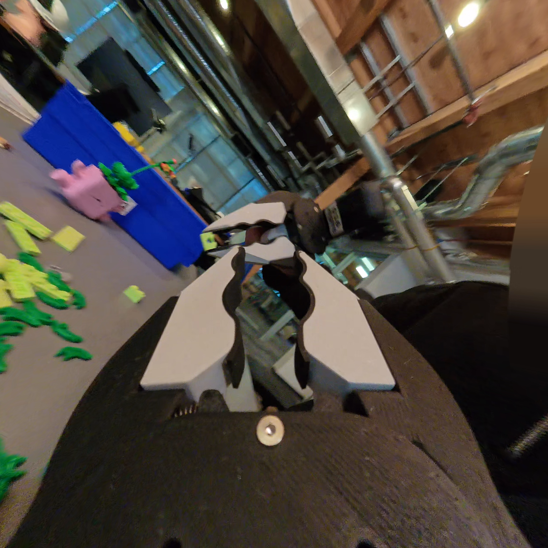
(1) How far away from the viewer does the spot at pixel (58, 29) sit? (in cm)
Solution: The depth of the spot at pixel (58, 29) is 180.1 centimetres.
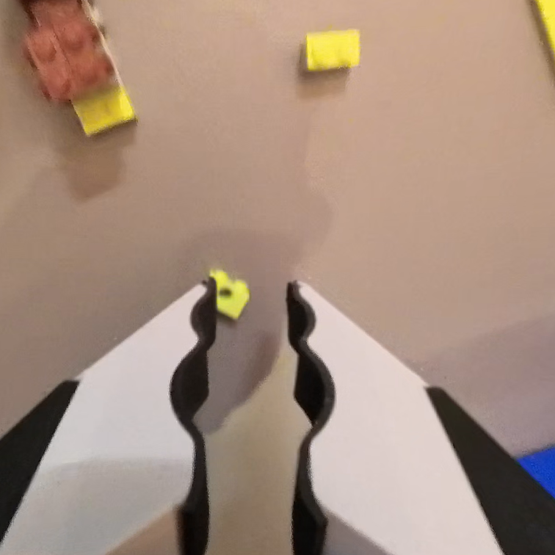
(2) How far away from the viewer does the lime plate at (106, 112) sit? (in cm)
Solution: The depth of the lime plate at (106, 112) is 15.4 centimetres.
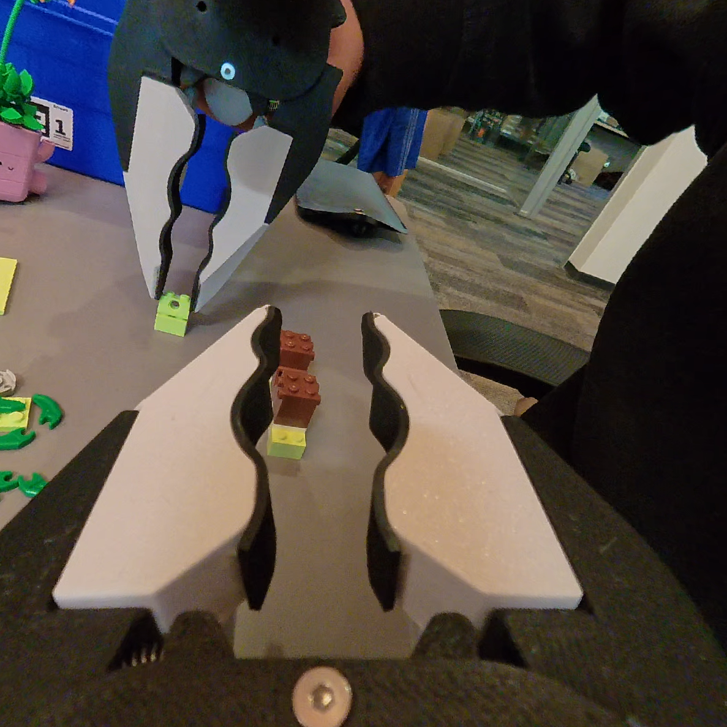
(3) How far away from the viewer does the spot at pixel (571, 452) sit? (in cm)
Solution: The depth of the spot at pixel (571, 452) is 27.7 centimetres.
